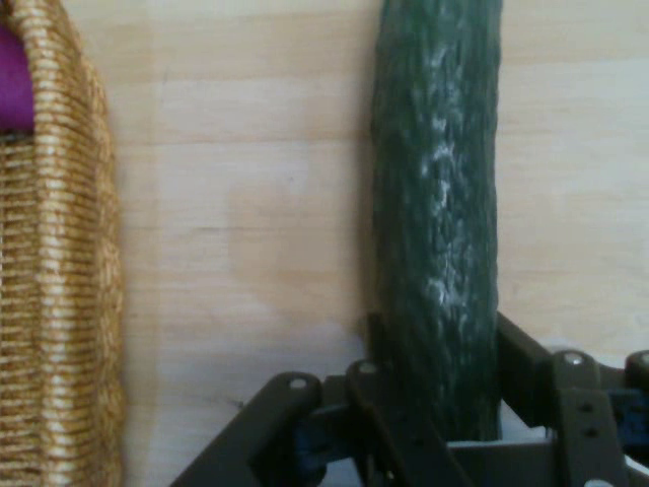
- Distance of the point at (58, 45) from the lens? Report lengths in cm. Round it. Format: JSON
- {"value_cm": 15}
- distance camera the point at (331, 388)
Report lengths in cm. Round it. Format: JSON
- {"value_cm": 14}
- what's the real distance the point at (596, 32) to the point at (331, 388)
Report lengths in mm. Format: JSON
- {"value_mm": 149}
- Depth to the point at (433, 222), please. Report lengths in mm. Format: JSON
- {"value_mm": 156}
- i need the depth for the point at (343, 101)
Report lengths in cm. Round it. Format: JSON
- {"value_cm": 21}
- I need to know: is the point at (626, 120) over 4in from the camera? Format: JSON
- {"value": true}
